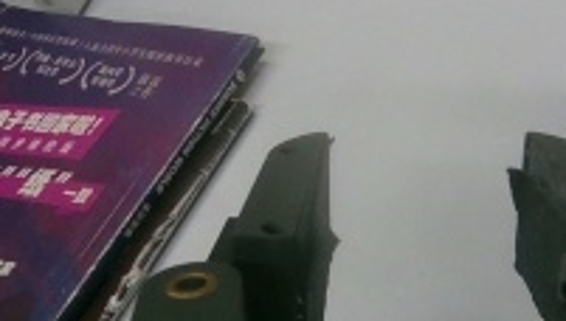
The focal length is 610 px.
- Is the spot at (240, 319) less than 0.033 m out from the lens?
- No.
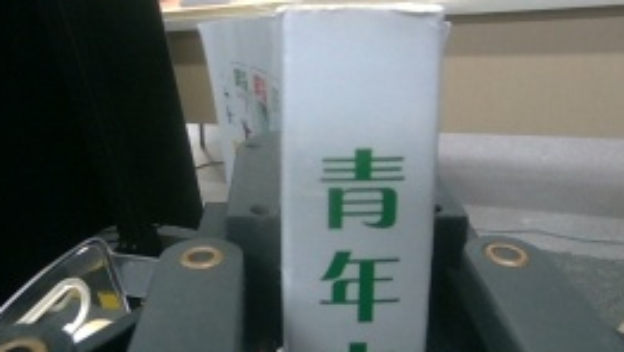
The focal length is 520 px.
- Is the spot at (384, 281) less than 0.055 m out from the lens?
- No.
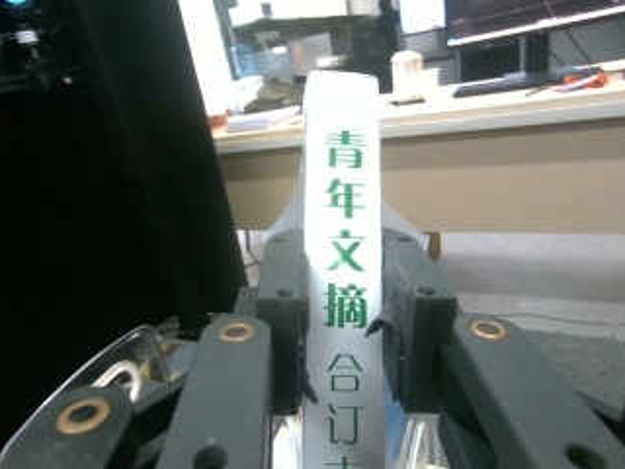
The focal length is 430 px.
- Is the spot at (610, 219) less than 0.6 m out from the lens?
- No.
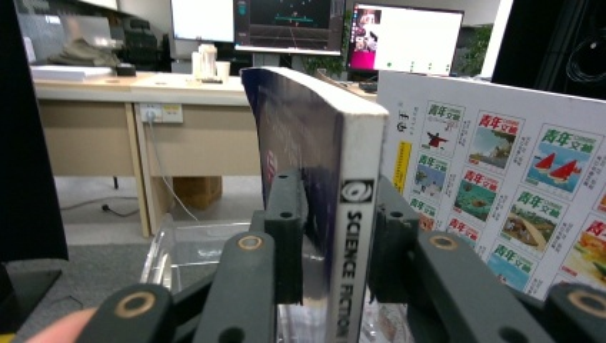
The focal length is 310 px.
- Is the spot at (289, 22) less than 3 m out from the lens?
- Yes.
